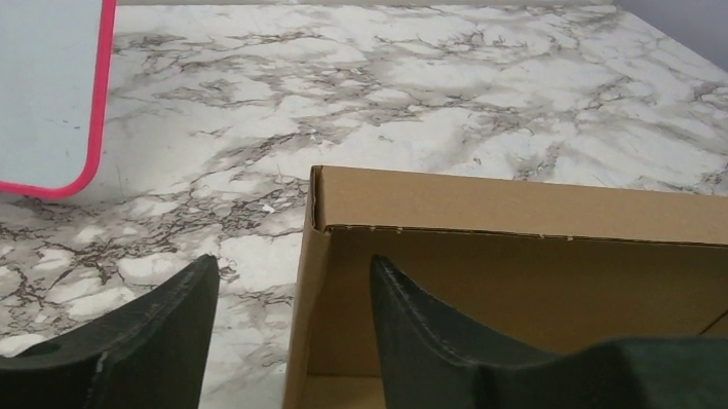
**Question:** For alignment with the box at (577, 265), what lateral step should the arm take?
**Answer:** 4.1in to the right

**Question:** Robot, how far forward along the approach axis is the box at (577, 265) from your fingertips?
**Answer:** 0.2in

